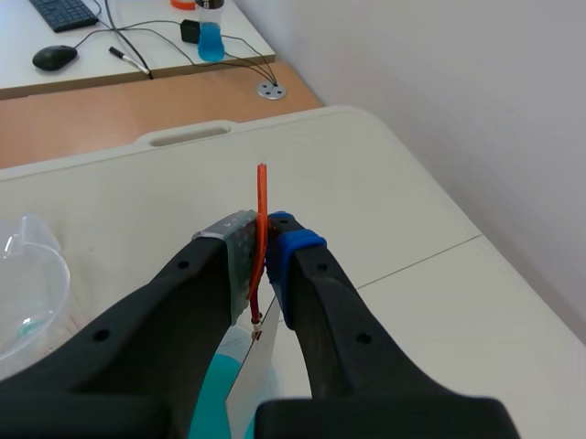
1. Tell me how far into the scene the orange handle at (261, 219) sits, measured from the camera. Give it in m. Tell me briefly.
The depth at the orange handle at (261, 219) is 0.123 metres.
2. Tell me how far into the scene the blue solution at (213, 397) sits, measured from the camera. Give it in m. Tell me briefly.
The depth at the blue solution at (213, 397) is 0.262 metres.
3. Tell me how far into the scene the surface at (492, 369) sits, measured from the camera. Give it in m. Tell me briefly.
The depth at the surface at (492, 369) is 0.330 metres.
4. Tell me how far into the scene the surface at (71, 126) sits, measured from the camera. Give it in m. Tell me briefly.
The depth at the surface at (71, 126) is 0.719 metres.
